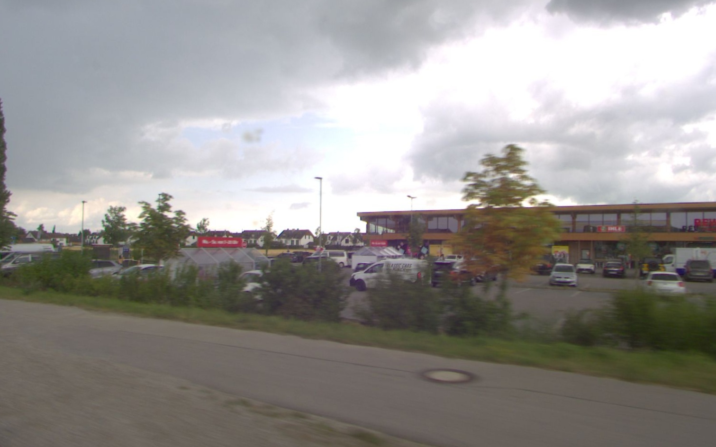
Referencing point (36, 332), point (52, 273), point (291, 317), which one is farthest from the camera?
point (52, 273)

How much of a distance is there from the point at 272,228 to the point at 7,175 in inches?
1235

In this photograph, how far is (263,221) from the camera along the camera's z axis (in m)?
43.2

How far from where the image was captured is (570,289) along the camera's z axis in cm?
2926

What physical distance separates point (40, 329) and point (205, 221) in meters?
67.4

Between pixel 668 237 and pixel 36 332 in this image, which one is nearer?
pixel 36 332

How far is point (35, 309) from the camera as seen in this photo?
1146 centimetres

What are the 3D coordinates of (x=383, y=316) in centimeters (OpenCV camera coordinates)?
(65, 230, 1190)

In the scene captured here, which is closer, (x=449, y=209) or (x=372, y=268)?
(x=372, y=268)

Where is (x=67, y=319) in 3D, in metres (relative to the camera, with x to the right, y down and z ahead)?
(-6.21, 1.97, 10.00)

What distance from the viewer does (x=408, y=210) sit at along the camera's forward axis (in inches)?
3085

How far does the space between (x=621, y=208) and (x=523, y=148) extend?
58.3m

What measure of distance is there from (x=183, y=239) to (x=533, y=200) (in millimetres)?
14431

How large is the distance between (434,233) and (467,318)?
193 ft

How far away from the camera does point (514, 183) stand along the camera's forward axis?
40.3 ft

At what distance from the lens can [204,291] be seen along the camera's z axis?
53.0 ft

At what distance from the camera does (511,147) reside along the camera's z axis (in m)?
12.4

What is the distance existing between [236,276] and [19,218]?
1964 centimetres

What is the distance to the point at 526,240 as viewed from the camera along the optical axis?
11.4 meters

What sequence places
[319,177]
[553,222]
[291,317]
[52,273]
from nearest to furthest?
[553,222], [291,317], [52,273], [319,177]

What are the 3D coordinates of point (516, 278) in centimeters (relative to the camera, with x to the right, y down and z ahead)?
(366, 123, 1067)

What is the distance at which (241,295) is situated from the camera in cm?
1507

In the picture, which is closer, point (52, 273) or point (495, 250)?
point (495, 250)
